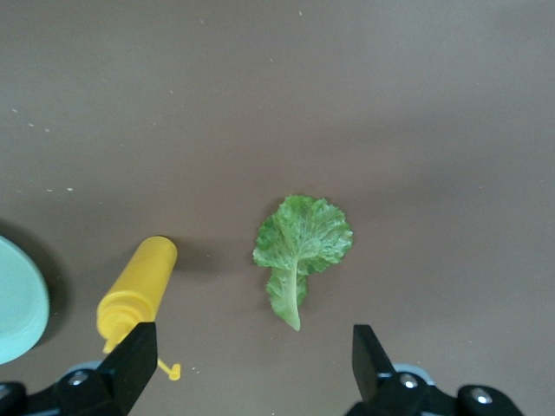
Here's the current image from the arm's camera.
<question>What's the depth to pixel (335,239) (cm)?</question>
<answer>42 cm.</answer>
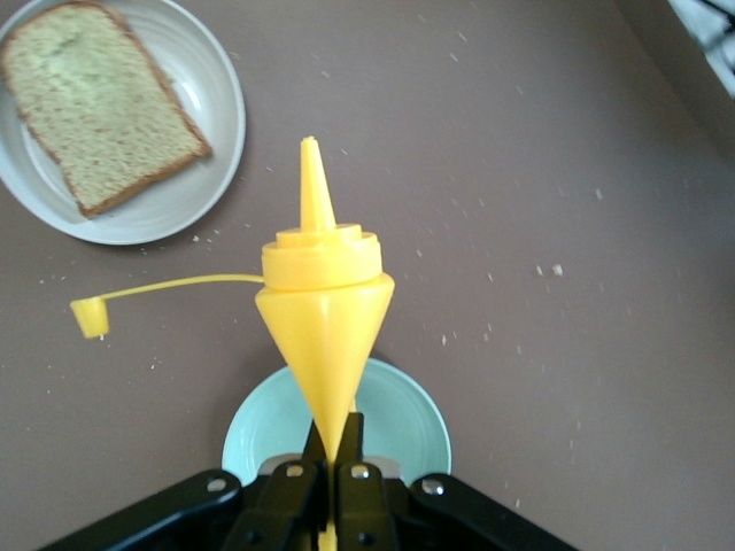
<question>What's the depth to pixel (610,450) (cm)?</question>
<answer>43 cm.</answer>
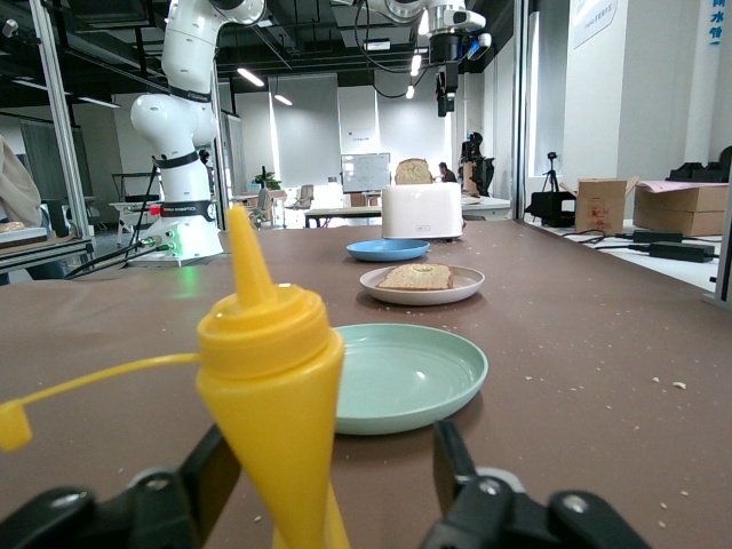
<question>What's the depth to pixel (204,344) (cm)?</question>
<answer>12 cm.</answer>
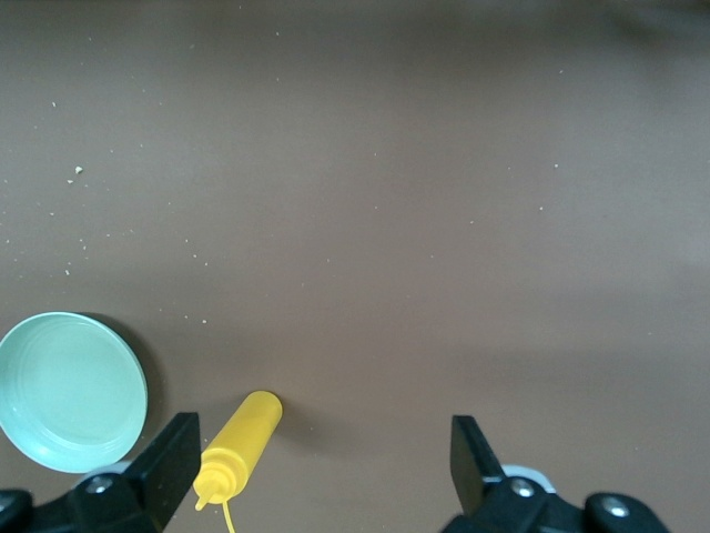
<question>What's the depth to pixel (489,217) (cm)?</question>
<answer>45 cm.</answer>
